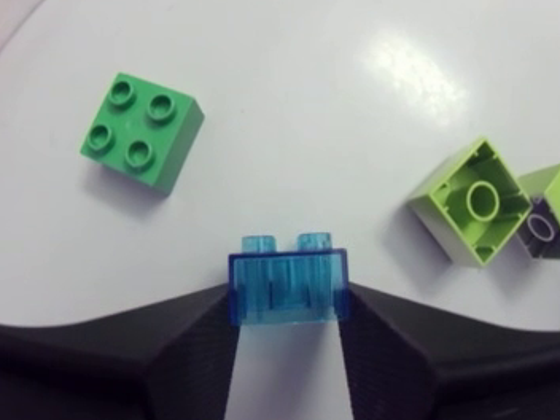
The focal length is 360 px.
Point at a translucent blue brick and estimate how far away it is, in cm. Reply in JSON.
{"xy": [290, 283], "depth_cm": 9.3}
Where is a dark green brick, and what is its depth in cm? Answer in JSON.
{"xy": [142, 131], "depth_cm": 10.8}
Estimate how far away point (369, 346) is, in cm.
7.4
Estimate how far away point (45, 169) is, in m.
0.124
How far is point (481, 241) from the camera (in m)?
0.112
